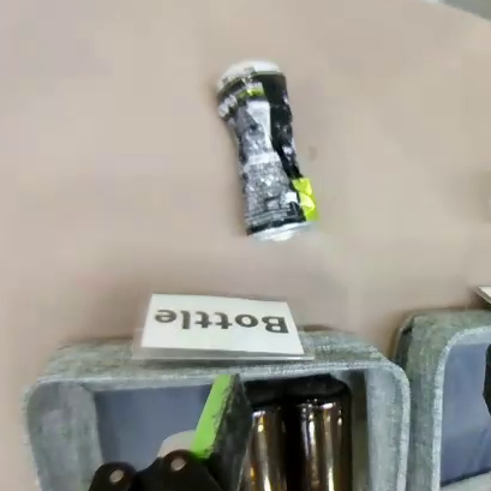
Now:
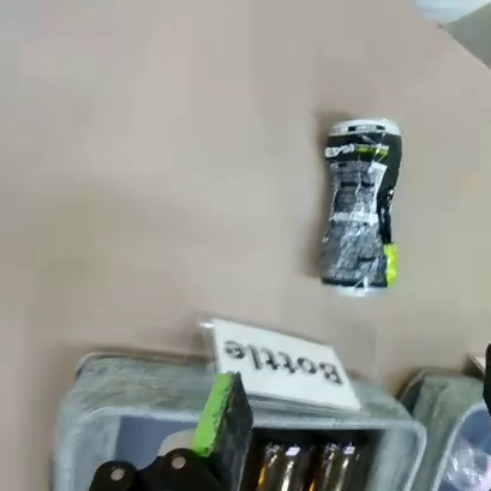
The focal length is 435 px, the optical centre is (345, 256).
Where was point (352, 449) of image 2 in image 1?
[332, 405]
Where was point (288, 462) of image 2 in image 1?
[257, 423]
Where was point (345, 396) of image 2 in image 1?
[285, 342]
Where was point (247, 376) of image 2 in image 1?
[171, 333]
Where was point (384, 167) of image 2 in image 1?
[266, 105]
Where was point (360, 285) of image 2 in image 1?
[275, 224]
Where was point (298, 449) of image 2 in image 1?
[263, 411]
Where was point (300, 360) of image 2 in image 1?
[239, 317]
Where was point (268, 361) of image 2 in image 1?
[199, 321]
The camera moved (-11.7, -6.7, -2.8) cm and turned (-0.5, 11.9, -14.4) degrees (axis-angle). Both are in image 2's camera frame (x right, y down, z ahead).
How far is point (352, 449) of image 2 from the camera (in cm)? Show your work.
In image 1: (332, 405)
Lens distortion: too large to triangulate
Depth by eye ≈ 35.1 cm
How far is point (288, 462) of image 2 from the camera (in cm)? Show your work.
In image 1: (257, 423)
Lens distortion: too large to triangulate
Depth by eye ≈ 32.3 cm
